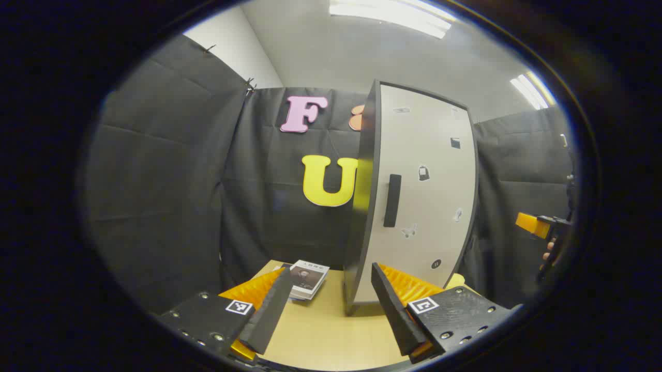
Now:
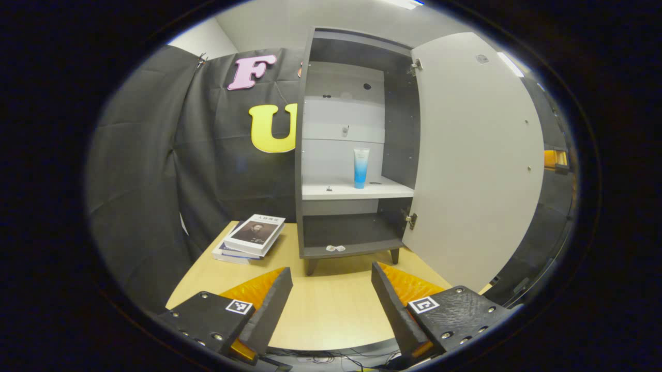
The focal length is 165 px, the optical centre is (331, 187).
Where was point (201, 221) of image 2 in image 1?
[240, 257]
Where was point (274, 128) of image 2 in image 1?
[325, 181]
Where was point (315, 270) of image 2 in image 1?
[356, 311]
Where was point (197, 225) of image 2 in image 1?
[235, 259]
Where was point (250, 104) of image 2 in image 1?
[303, 151]
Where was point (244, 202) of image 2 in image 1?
[289, 247]
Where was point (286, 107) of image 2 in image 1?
[339, 161]
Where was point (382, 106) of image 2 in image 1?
hidden
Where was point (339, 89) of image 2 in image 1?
hidden
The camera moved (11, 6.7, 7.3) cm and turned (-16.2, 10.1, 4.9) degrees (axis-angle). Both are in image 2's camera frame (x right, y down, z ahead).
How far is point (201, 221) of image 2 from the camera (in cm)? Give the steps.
Match in image 1: (240, 257)
Lens distortion: too large to triangulate
Depth ≈ 80.0 cm
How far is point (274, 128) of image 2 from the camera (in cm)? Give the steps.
Match in image 1: (325, 181)
Lens distortion: too large to triangulate
Depth ≈ 87.1 cm
